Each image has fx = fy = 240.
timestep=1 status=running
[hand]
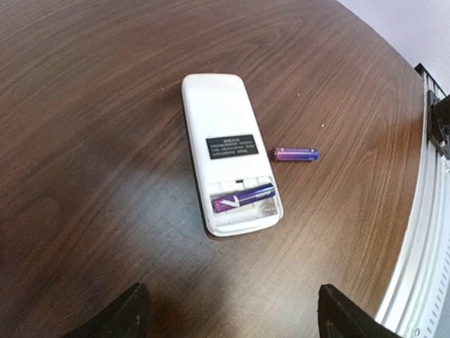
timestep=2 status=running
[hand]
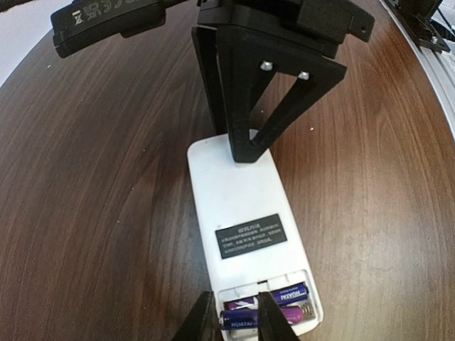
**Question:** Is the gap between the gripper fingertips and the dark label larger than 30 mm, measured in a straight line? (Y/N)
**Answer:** Y.

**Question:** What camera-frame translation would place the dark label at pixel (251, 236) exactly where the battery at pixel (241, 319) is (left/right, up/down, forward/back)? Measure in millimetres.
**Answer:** Left by 7 mm / down by 37 mm / back by 25 mm.

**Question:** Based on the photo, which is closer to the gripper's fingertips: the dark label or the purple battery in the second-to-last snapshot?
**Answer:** The purple battery.

